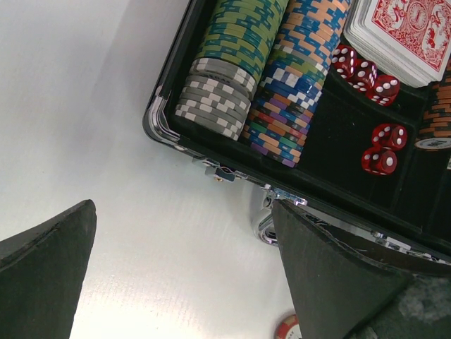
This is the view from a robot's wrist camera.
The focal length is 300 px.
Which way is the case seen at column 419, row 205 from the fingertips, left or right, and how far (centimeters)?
right 19.2
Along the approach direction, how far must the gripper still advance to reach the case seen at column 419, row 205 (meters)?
0.052
